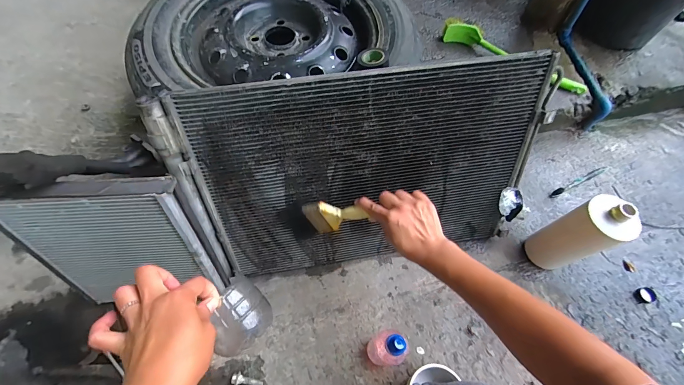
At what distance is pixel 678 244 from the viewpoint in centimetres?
68.4

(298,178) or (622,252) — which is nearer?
(298,178)

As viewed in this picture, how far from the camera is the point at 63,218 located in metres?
0.422

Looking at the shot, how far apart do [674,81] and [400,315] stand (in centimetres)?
90.1

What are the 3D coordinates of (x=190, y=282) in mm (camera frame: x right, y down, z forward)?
(-151, 90, 309)

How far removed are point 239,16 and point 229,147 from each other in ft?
1.018

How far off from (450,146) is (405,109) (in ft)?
0.369

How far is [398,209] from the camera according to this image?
1.451 ft

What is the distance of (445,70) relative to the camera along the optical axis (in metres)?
0.432

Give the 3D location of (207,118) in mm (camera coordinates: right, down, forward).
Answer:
(-182, -100, 418)

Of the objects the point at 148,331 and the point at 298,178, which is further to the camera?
the point at 298,178

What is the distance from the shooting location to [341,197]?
1.788ft

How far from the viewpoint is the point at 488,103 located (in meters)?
0.473

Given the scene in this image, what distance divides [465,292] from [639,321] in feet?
1.645

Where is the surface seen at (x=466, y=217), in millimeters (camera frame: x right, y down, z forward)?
(253, 51, 629)

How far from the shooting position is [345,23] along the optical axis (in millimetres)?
630

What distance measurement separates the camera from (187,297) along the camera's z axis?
28.3 cm

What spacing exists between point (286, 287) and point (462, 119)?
45.2cm

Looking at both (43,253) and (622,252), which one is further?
(622,252)

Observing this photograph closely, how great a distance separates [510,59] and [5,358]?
0.981 metres

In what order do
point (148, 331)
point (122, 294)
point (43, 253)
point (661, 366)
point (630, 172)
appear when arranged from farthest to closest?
point (630, 172), point (661, 366), point (43, 253), point (122, 294), point (148, 331)

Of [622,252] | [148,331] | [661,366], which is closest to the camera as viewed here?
[148,331]

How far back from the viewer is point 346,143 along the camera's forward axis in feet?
1.574
